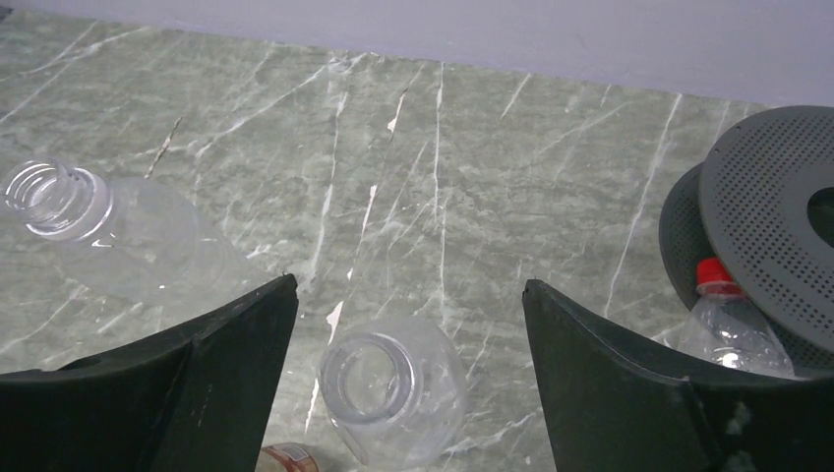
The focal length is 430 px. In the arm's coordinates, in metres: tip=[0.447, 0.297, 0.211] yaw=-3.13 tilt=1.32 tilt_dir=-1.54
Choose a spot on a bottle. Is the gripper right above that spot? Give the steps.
Bottle: at (391, 378)
Where the gripper would land: (438, 369)
Offset right in the picture ≈ -0.035 m
Offset up in the picture ≈ -0.007 m
Picture right, in the arm's axes = (cos(yaw), sin(yaw)) = (cos(-3.13), sin(-3.13)) = (-1.000, -0.012)
Picture up, in the arm's axes = (-sin(yaw), cos(yaw)) = (0.012, -1.000)
Move = offset right * picture right + offset up * picture up = -0.035 * (-1.000, -0.012) + (-0.007) * (0.012, -1.000) = (0.035, 0.007) m
Goal = tip + move = (0.447, 0.297) + (0.035, 0.007) = (0.482, 0.304) m
Length of the move = sqrt(0.035^2 + 0.007^2) = 0.036 m
Lined up (within 0.02 m)? 0.036 >= 0.02, so no
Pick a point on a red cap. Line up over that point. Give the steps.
Red cap: at (713, 272)
Where the gripper would land: (438, 369)
Offset right in the picture ≈ 0.204 m
Offset up in the picture ≈ 0.062 m
Picture right, in the arm's axes = (cos(yaw), sin(yaw)) = (cos(-3.13), sin(-3.13)) = (-1.000, -0.012)
Picture up, in the arm's axes = (-sin(yaw), cos(yaw)) = (0.012, -1.000)
Move = offset right * picture right + offset up * picture up = 0.204 * (-1.000, -0.012) + 0.062 * (0.012, -1.000) = (-0.203, -0.064) m
Goal = tip + move = (0.447, 0.297) + (-0.203, -0.064) = (0.244, 0.233) m
Length of the move = sqrt((-0.203)^2 + (-0.064)^2) = 0.213 m
Lined up before moving (within 0.02 m)? 0.213 >= 0.02, so no
